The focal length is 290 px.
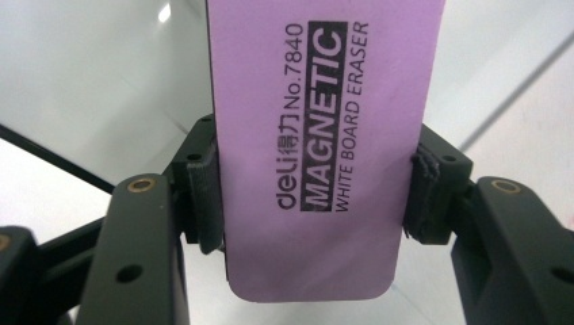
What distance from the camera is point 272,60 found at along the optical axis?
3.08 inches

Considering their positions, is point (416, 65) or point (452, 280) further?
point (452, 280)

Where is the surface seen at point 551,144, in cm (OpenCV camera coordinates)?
(18.5, -1.3, 20.4)

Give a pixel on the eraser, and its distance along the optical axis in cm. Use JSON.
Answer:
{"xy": [318, 136], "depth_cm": 8.5}

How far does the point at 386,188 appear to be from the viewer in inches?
3.60

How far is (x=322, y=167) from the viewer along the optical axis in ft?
0.291

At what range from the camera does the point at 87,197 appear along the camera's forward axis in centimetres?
23.3

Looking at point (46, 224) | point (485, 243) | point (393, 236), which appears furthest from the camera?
point (46, 224)

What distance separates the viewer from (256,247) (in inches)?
3.84

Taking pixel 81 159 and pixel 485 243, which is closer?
pixel 485 243

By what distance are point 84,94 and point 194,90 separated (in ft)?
0.304

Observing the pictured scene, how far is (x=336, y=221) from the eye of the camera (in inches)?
3.73

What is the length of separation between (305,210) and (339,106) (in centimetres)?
3.4

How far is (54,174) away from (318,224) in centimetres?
24.7

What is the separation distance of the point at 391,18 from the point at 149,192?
0.076 m

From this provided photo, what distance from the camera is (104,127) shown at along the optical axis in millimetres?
239

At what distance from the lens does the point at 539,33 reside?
0.214m

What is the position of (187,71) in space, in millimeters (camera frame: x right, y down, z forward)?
(-80, -74, 236)
